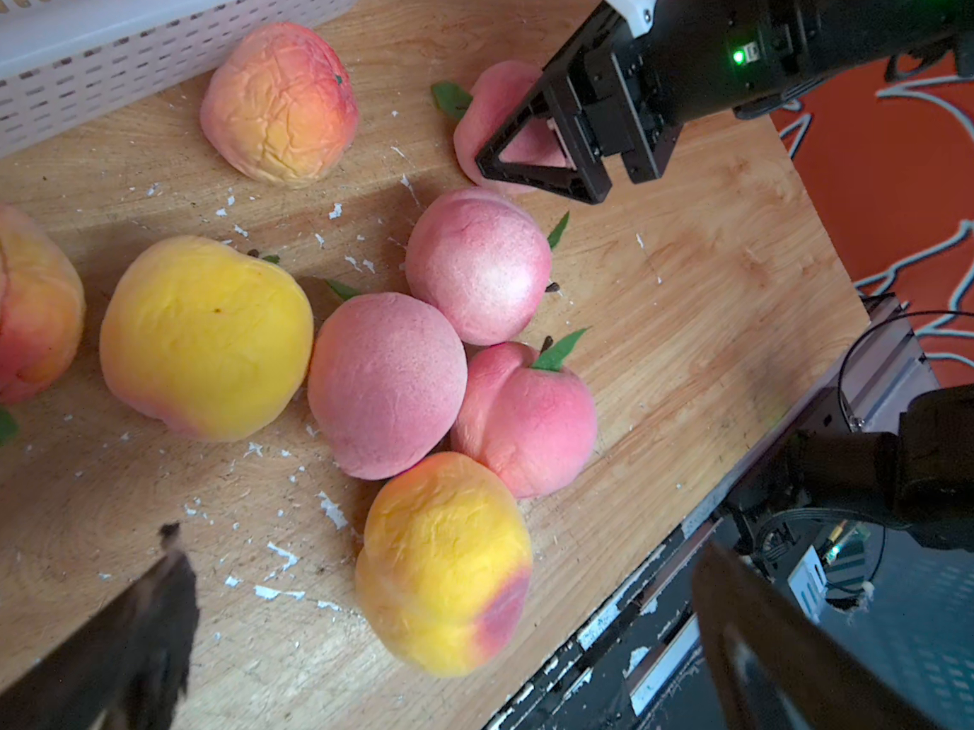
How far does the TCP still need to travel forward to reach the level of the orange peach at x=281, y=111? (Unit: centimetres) 16.3 centimetres
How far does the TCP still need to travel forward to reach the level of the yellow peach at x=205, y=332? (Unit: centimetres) 8.5 centimetres
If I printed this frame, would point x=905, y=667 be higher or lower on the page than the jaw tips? lower
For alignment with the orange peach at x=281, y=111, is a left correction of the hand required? yep
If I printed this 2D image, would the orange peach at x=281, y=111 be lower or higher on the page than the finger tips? higher
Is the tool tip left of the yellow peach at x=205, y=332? nope
